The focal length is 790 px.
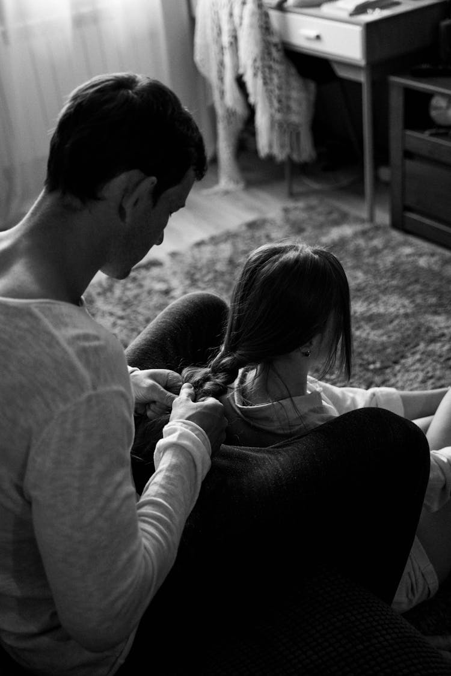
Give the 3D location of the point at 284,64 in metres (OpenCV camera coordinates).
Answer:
(0.22, -1.00, 2.90)

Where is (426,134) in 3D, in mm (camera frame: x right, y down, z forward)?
(655, -664, 2584)

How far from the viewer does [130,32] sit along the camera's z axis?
10.9 feet

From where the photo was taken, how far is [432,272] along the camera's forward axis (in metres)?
2.52

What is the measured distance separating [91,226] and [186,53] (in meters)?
2.80

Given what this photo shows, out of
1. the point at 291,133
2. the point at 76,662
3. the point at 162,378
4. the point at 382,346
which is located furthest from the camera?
the point at 291,133

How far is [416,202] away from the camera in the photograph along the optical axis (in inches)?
107

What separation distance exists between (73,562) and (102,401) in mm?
160

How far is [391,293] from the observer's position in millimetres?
2426

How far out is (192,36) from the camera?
344cm

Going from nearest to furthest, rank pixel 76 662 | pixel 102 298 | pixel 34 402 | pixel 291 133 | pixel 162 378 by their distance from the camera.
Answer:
1. pixel 34 402
2. pixel 76 662
3. pixel 162 378
4. pixel 102 298
5. pixel 291 133

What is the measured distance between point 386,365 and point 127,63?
1956mm

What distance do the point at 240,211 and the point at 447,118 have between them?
3.08ft

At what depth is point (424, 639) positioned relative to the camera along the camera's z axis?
3.36 feet

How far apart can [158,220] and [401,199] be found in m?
2.01

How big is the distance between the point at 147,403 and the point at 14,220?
2.24 meters

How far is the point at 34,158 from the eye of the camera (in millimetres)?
3316

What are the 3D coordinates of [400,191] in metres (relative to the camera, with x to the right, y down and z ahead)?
(0.61, -0.51, 2.78)

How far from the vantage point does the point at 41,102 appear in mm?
3234

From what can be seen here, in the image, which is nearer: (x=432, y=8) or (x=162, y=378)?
(x=162, y=378)

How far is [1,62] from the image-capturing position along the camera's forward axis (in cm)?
311

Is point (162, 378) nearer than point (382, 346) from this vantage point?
Yes

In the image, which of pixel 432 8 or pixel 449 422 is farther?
pixel 432 8
